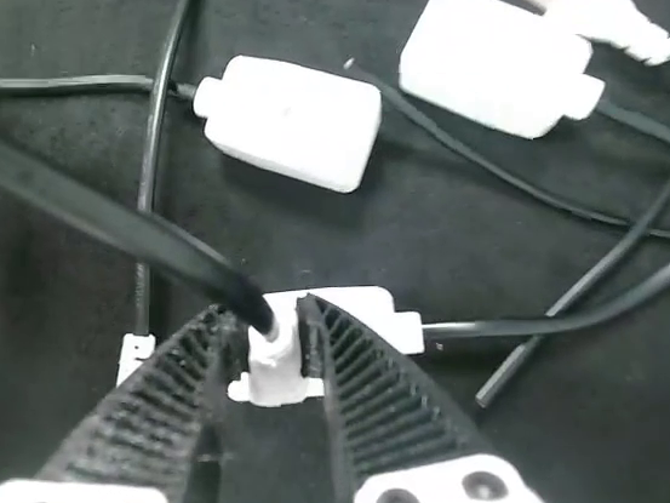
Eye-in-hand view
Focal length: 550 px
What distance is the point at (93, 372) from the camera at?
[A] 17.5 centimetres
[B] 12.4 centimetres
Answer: [A]
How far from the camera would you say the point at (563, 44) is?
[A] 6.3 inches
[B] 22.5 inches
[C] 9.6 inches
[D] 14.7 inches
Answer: [A]
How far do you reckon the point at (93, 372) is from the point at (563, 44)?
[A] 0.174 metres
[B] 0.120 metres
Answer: [A]
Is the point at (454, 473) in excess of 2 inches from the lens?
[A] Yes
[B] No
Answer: [A]
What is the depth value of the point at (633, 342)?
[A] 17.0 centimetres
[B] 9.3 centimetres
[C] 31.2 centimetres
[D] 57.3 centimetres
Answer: [A]
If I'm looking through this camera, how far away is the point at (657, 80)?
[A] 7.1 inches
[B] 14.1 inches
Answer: [A]
